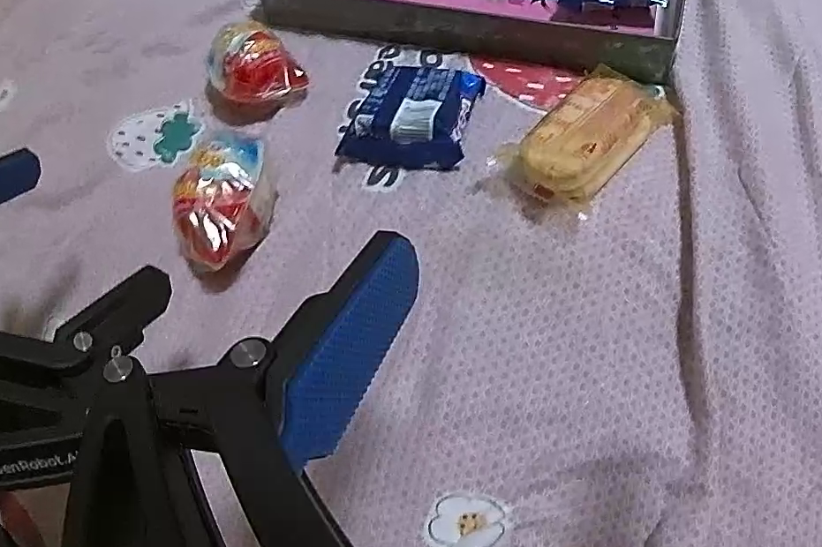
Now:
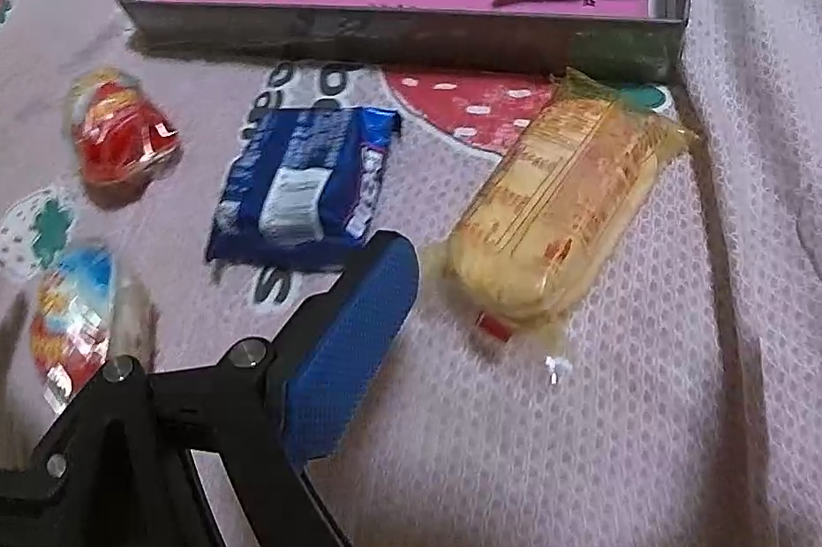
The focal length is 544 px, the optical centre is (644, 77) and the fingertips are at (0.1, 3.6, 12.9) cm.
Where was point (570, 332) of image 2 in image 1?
[587, 210]
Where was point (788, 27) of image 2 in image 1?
[749, 54]
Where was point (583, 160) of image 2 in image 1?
[605, 107]
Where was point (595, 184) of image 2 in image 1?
[612, 119]
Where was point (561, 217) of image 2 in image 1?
[592, 132]
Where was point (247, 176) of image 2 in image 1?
[378, 102]
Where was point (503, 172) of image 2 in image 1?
[556, 110]
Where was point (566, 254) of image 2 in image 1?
[593, 150]
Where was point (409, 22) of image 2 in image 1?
[488, 26]
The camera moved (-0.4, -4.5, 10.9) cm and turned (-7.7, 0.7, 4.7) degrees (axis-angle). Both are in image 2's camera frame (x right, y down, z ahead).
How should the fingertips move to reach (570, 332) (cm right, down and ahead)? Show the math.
Match in image 1: (587, 210)
Lens distortion: too large to triangulate
Estimated depth ≈ 15.0 cm
Right of the camera ≈ -2.2 cm
Down from the camera ≈ 7.7 cm
From the fingertips = (right, down, depth) - fingertips = (-2.2, 7.7, 15.0) - (0.1, 3.6, 12.9) = (-2.3, 4.1, 2.1) cm
If I closed now, would that point be between the fingertips? no
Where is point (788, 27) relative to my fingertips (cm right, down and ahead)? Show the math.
Match in image 1: (749, 54)
Lens distortion: small
Without the rotation = (749, 54) rotated by (7.7, -0.7, -4.7) degrees = (738, -28)
Shift in y = -28 - 27 = -55 px
Pixels from centre = -28 - 77 = -105 px
Depth = (focal length × move down - pixels from centre × move ahead) / shift = (544 × (-4.5) - (-105) × 10.9) / (-55) = (-2448 - (-1144.5)) / (-55) = -1303.5 / (-55) = 23.7 cm
Right of the camera ≈ 6.5 cm
Down from the camera ≈ -2.3 cm
From the fingertips = (right, down, depth) - fingertips = (6.5, -2.3, 23.7) - (0.1, 3.6, 12.9) = (6.4, -5.9, 10.8) cm
If I closed now, would that point be between the fingertips? no
